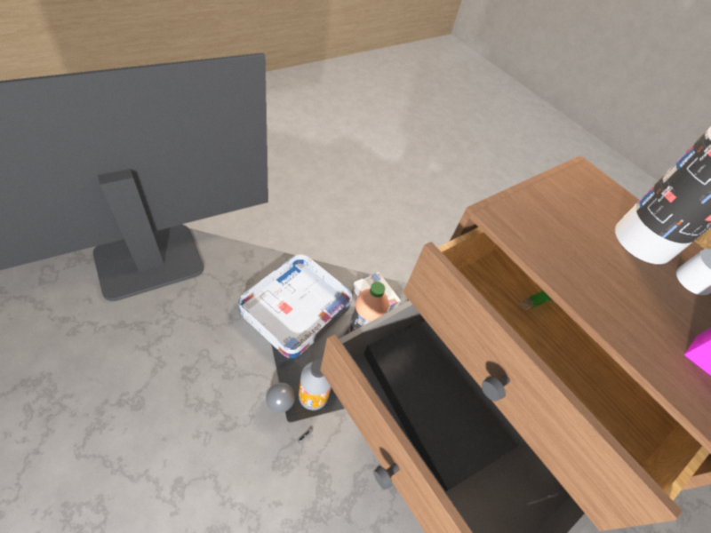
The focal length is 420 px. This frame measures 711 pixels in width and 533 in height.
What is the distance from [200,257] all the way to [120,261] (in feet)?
0.577

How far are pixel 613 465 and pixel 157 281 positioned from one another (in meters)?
0.909

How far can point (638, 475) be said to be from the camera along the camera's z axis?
0.376 metres

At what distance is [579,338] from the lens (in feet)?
1.925

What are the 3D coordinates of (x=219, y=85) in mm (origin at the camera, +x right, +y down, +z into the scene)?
(-243, -322, 745)

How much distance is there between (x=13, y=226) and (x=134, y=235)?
0.197m

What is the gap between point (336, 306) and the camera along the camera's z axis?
0.998 metres

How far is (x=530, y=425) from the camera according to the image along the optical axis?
1.546ft

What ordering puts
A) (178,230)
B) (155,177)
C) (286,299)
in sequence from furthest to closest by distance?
(178,230) → (286,299) → (155,177)

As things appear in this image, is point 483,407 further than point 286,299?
No

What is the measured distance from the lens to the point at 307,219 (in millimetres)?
2183

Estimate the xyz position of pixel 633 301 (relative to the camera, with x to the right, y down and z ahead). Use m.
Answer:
(0.321, 0.041, 0.483)

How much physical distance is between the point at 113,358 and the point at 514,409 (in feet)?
2.519

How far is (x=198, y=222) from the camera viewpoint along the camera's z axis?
2.064 meters

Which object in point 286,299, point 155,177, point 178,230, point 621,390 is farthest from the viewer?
point 178,230

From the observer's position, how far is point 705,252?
1.631 feet

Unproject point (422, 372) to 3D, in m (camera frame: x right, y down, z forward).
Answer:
(0.099, 0.156, 0.616)

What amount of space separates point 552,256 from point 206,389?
68.4 centimetres

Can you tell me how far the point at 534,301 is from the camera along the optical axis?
59.8 cm

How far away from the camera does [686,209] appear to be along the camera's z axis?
463mm

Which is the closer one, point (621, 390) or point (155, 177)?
point (621, 390)

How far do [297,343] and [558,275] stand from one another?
591mm
